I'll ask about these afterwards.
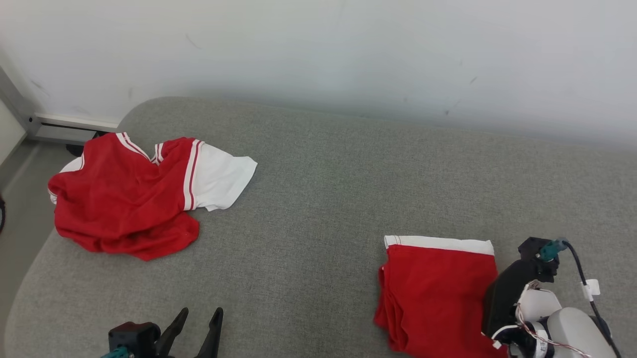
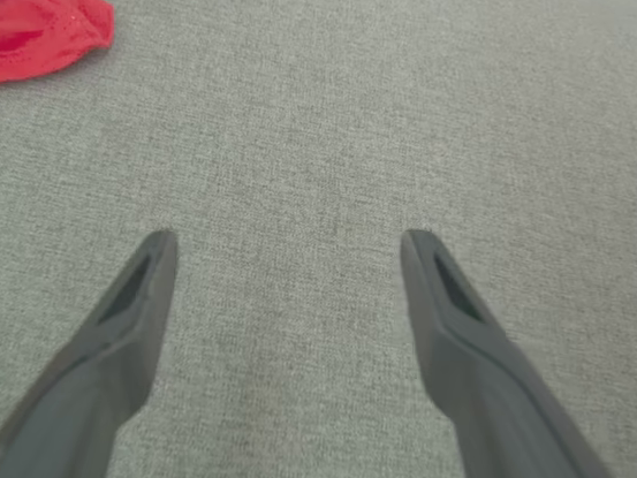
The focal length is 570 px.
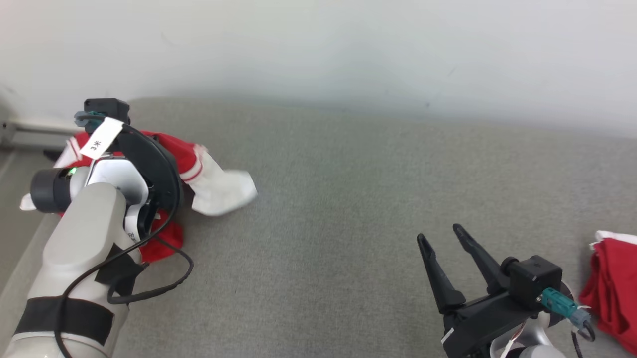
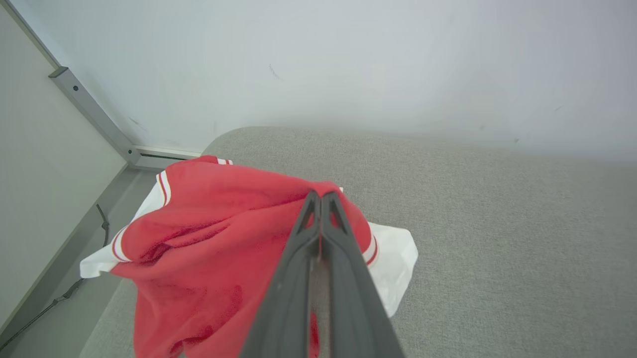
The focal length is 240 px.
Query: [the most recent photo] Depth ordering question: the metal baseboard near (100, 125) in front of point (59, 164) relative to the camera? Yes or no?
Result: No.
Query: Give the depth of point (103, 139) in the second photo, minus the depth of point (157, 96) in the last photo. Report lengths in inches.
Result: -16.2in.
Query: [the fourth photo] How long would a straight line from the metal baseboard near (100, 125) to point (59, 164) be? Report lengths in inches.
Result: 5.2in.
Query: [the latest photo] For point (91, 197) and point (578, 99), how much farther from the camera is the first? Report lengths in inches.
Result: 7.8in.
